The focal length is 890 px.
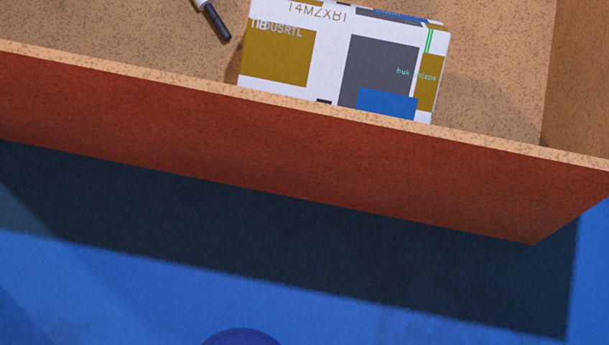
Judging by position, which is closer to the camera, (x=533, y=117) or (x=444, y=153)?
(x=444, y=153)

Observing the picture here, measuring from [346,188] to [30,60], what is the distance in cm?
20.5

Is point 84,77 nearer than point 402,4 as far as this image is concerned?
Yes

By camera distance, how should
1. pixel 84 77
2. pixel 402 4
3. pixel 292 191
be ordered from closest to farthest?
pixel 84 77 → pixel 292 191 → pixel 402 4

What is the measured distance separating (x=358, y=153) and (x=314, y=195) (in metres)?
0.11

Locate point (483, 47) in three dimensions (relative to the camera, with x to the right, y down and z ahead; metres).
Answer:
(0.126, -0.088, 0.624)

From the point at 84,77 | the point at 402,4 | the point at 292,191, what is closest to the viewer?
the point at 84,77

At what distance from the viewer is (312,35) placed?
53.1 cm

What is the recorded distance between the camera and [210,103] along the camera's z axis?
1.457 feet

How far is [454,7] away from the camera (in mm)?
632

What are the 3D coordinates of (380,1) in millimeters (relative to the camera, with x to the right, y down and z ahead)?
(54, -122, 630)

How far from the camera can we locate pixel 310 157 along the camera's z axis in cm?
49.8

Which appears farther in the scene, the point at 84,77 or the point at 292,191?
the point at 292,191

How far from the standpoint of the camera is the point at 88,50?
61.0cm

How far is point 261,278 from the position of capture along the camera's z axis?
57.6cm

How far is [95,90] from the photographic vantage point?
0.46m

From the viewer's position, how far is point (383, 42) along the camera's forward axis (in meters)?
0.53

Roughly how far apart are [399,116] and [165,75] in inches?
6.62

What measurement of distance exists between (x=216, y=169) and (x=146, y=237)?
0.07 metres

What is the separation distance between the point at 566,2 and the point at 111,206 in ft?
1.11

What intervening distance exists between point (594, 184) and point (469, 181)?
67mm

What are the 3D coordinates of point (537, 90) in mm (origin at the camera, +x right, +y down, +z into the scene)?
(162, -57, 617)

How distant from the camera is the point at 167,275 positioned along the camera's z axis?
0.57 meters
